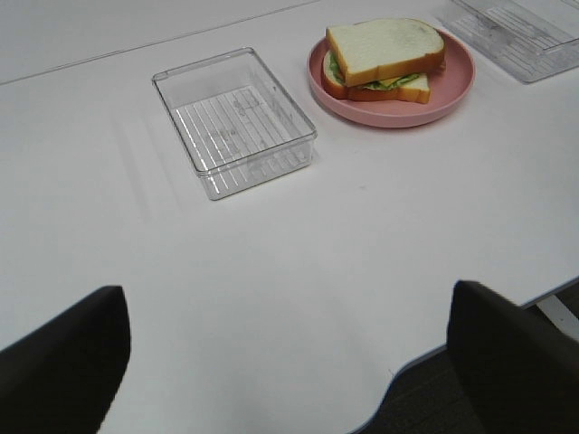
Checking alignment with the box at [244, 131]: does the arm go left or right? Left.
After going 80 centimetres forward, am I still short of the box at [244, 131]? Nope.
